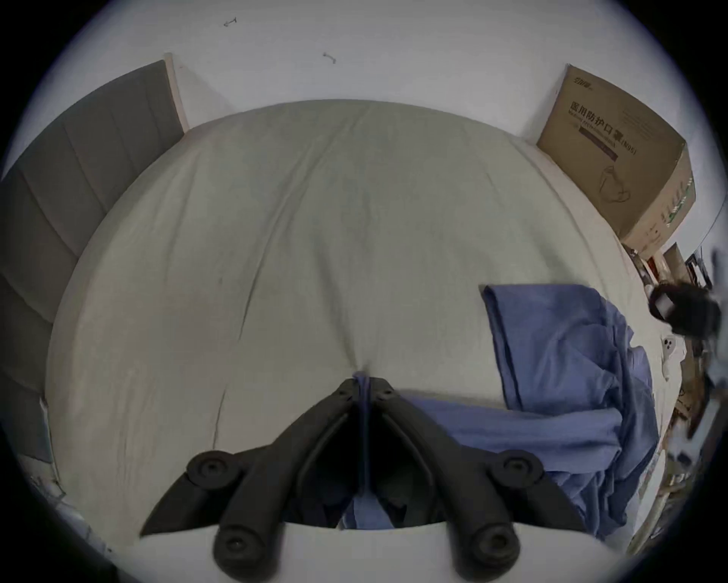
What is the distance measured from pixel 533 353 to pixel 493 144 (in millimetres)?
566

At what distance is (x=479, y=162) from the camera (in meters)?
0.33

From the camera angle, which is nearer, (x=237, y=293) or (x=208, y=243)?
(x=237, y=293)

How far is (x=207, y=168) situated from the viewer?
27.3 centimetres

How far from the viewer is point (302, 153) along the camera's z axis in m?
0.29

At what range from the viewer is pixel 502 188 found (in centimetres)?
28.6

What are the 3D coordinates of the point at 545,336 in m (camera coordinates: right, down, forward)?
(0.176, 0.043, 0.158)

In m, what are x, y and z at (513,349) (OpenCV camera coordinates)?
(0.128, 0.049, 0.153)

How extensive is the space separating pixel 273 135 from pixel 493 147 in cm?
51.9

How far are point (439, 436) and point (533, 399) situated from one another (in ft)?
0.46

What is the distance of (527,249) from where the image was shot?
0.22m

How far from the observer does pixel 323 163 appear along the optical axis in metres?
0.27

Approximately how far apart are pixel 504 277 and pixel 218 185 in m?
0.39

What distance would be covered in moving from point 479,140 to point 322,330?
598 mm

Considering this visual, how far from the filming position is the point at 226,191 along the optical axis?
234mm

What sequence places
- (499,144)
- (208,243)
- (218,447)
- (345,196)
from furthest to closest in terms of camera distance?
(499,144) > (345,196) > (208,243) > (218,447)

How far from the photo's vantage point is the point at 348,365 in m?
0.14

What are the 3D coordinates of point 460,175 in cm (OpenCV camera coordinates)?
(14.9, -18.2, 28.5)

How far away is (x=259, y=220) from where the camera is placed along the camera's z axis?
0.20m

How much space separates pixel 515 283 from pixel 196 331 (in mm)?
301

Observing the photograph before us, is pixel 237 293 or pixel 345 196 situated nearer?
pixel 237 293

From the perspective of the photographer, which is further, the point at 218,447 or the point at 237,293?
the point at 237,293

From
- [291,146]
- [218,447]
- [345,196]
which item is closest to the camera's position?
[218,447]
